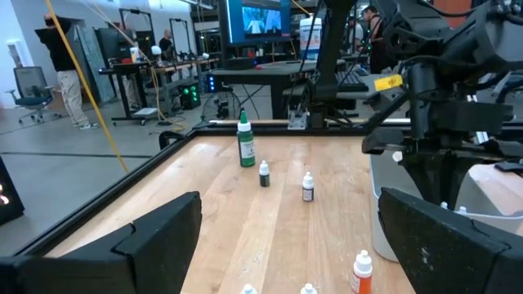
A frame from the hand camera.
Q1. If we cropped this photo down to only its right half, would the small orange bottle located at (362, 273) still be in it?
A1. yes

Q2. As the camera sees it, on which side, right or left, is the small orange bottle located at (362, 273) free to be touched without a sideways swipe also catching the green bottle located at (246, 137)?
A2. right

